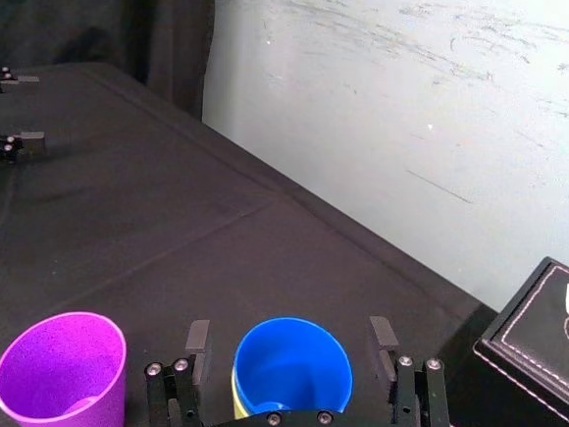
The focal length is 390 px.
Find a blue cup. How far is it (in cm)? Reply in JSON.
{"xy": [290, 366], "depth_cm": 24.1}
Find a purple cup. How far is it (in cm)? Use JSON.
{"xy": [59, 379], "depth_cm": 24.3}
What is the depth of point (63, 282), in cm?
34.8
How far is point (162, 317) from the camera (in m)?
0.33
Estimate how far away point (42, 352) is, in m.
0.23
